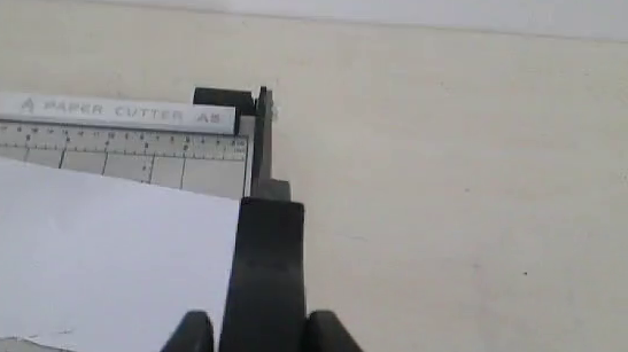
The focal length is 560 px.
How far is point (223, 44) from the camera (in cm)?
46.8
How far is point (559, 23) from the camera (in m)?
0.471
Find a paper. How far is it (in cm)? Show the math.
Position in the image: (57, 258)
Edges: (53, 346), (82, 173)
Apparent size = √((82 - 53)² + (346 - 173)²) = 175 px
Real size ≈ 10.8 cm
Distance from the camera = focal length × real size / apparent size = 560 × 10.8 / 175 = 34.6 cm
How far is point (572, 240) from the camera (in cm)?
38.5
